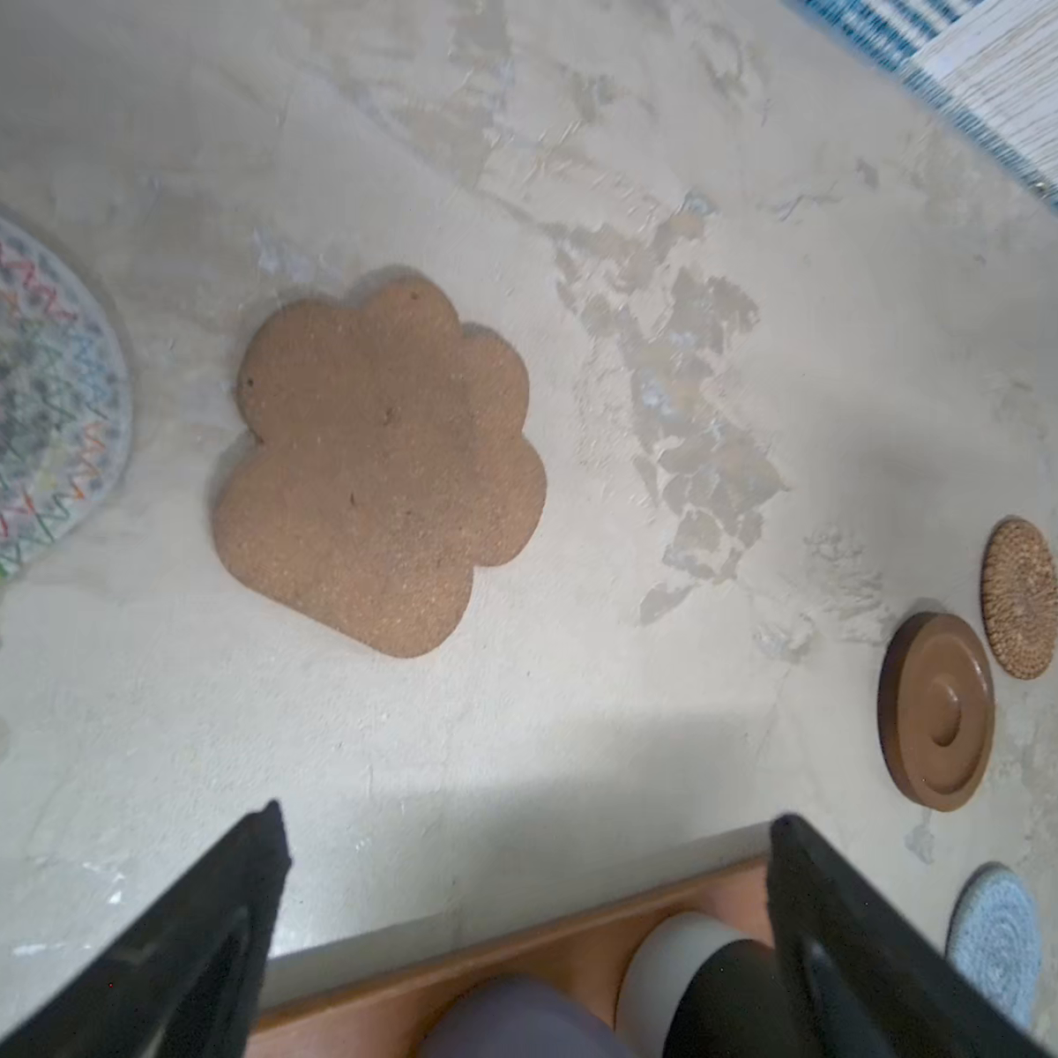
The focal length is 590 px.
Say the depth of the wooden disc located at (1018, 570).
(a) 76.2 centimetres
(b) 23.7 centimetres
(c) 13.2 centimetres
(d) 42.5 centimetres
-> (d)
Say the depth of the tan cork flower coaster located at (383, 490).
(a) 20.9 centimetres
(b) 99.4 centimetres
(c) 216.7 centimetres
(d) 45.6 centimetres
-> (a)
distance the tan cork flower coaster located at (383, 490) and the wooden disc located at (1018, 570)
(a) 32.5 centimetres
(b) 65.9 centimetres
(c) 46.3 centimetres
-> (c)
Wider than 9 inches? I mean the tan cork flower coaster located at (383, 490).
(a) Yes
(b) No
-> (b)
